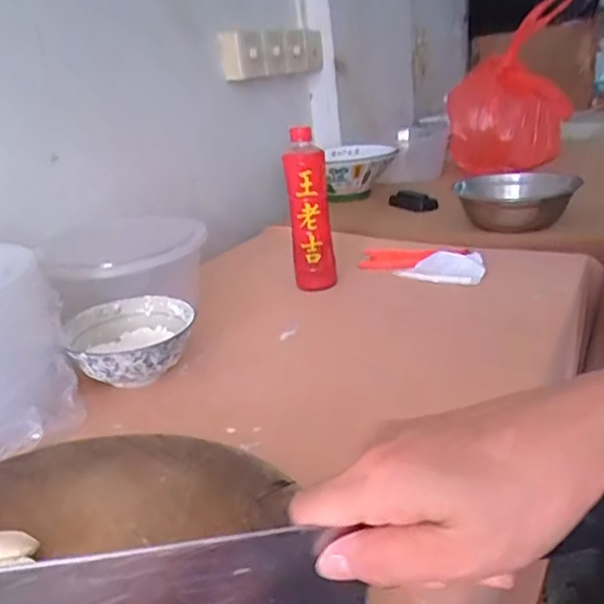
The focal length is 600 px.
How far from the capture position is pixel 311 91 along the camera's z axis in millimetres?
1440

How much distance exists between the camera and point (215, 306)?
113.8cm

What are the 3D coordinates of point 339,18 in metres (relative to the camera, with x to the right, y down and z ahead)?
(0.128, -0.968, 2.056)

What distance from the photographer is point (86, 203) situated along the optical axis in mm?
886

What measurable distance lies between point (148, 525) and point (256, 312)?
0.622 metres

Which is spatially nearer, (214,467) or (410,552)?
(410,552)

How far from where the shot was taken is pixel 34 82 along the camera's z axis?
0.818 meters

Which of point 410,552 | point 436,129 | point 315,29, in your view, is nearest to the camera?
point 410,552

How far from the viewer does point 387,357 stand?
967 millimetres

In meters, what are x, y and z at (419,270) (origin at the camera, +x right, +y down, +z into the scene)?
(0.173, -0.047, 0.889)

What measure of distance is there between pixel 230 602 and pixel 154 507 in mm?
197

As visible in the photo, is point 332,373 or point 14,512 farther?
point 332,373

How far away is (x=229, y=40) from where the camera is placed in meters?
1.154

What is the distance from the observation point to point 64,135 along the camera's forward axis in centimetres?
86.4

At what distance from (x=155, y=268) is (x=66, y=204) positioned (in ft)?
0.730

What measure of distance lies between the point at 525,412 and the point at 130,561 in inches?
6.13

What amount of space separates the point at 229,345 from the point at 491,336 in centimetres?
42.8

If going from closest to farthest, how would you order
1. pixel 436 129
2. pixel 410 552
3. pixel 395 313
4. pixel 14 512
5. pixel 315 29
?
1. pixel 410 552
2. pixel 14 512
3. pixel 395 313
4. pixel 315 29
5. pixel 436 129

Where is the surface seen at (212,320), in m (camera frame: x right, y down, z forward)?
(-0.167, 0.034, 1.121)

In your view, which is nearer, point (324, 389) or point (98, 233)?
point (98, 233)

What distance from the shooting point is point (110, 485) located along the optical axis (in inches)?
17.38

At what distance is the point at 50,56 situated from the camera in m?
0.826

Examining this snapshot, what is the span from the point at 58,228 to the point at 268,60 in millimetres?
627
